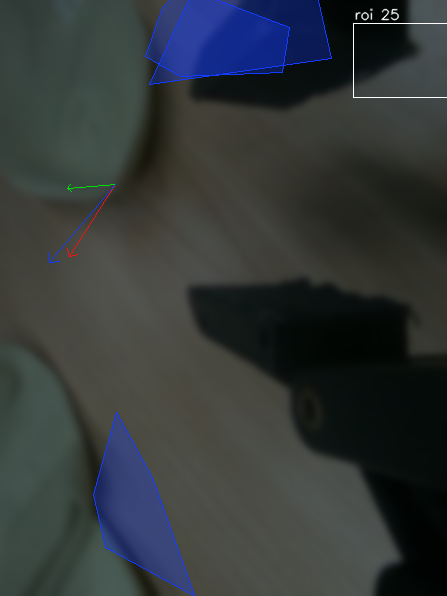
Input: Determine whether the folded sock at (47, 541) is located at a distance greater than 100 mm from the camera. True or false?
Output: True
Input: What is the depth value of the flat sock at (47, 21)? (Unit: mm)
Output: 162
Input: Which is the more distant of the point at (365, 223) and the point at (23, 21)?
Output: point at (23, 21)
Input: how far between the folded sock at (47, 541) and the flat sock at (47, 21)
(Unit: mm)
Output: 174
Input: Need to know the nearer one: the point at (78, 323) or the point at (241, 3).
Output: point at (241, 3)
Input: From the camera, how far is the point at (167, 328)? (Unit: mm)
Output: 147
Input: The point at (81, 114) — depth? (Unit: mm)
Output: 157
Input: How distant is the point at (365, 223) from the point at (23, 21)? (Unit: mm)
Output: 150
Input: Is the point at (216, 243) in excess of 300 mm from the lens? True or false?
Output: False
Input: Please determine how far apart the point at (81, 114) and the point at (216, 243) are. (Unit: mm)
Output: 69
